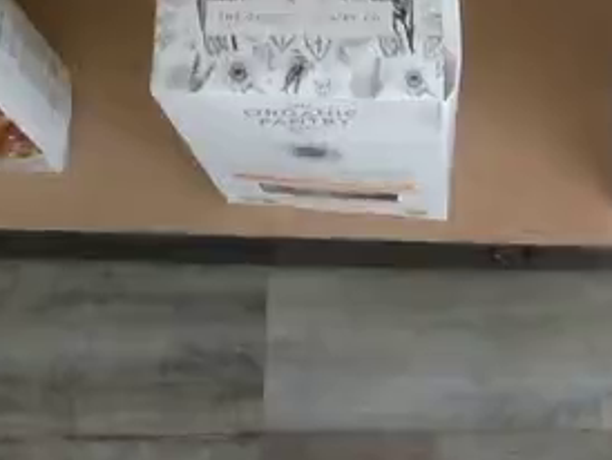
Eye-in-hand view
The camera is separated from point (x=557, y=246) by seventy-five centimetres.
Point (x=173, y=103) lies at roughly fifty-seven centimetres from the camera.
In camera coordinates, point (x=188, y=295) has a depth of eighty centimetres.
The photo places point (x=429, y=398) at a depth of seventy-seven centimetres.
